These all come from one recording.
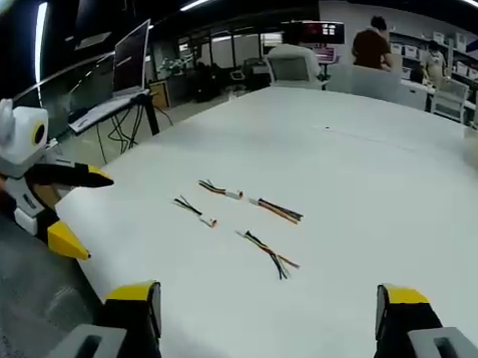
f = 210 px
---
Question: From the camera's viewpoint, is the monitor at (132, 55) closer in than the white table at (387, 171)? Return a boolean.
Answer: False

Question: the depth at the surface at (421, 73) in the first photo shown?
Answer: 305.6 centimetres.

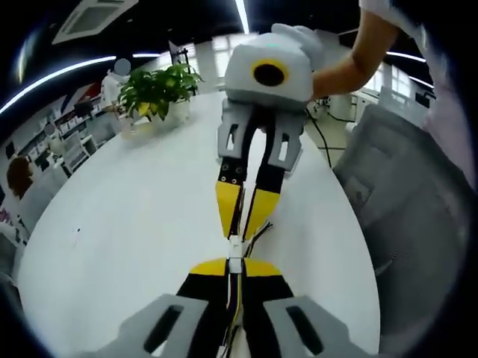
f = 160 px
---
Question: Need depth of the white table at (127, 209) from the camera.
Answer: 28.1 centimetres.

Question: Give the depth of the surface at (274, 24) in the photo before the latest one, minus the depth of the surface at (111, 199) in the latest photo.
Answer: 387.6 centimetres.

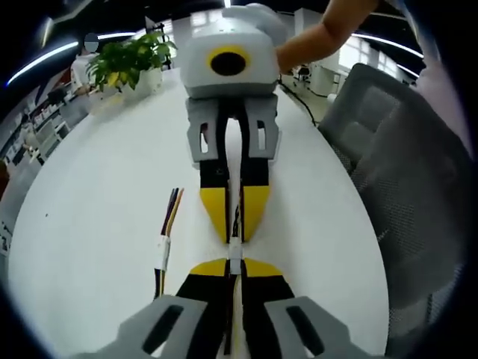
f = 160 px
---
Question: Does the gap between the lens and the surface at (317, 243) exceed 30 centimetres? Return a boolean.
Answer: False

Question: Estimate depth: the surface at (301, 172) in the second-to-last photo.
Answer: 30.9 centimetres.

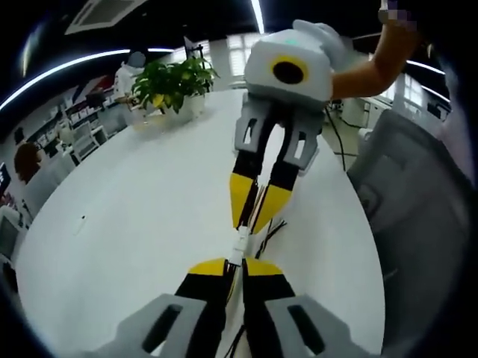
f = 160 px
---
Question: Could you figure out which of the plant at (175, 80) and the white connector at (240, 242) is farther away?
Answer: The plant.

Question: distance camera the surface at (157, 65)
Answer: 49.1 centimetres.

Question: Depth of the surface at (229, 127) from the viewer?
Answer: 53.8 centimetres.

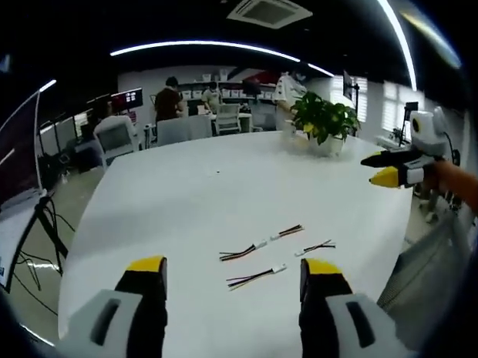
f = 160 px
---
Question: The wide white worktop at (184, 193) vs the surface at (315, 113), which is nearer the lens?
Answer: The wide white worktop at (184, 193).

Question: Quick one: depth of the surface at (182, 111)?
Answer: 230.7 centimetres.

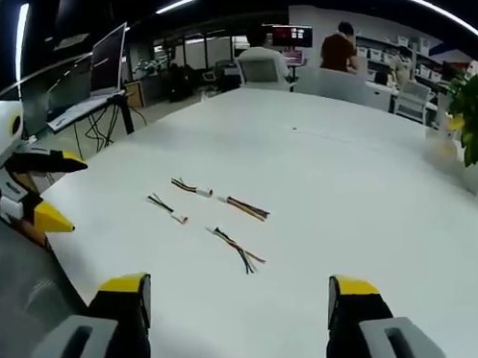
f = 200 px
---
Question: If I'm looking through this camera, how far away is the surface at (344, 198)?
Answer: 30.5 centimetres.

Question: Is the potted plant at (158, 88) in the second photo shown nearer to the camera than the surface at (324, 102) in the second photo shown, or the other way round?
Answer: The potted plant at (158, 88) in the second photo shown.

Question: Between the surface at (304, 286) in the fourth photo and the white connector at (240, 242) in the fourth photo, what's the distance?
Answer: 9.9 centimetres.

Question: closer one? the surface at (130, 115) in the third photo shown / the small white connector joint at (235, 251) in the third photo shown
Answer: The small white connector joint at (235, 251) in the third photo shown.

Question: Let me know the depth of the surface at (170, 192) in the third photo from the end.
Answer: 29.3 centimetres.

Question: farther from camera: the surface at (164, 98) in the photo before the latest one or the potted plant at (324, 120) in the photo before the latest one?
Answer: The surface at (164, 98) in the photo before the latest one.

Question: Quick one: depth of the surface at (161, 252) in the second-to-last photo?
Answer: 26.8 centimetres.

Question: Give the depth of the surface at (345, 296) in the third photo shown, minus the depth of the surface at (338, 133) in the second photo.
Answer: -230.3 centimetres.

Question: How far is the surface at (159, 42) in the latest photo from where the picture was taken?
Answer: 469.9 centimetres.

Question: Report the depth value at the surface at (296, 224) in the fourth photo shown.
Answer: 21.1 centimetres.

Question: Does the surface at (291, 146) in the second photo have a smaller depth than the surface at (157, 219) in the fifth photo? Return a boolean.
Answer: True

